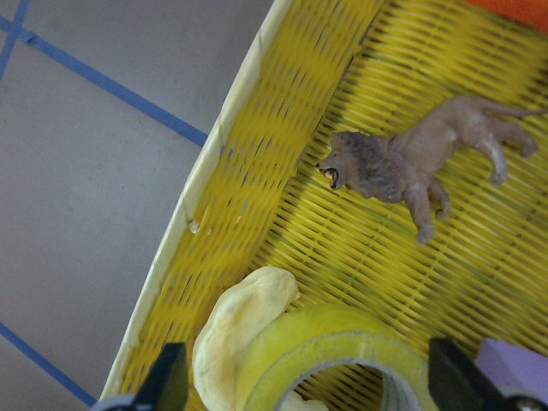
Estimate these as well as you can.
**Please say whether the brown toy animal seen at (x=392, y=169) appears left or right of the purple block seen at (x=510, y=366) in the photo.**
left

**In the wrist camera image, does the yellow basket seen at (x=330, y=66) need to be moved right or left to be at the purple block seen at (x=510, y=366)?**
right

**From what you can see on screen, is the brown toy animal seen at (x=392, y=169) up or down from the yellow basket seen at (x=330, y=66)?**
down

**Compared with the purple block seen at (x=510, y=366), is the brown toy animal seen at (x=392, y=169) down or up in the picture?**
up

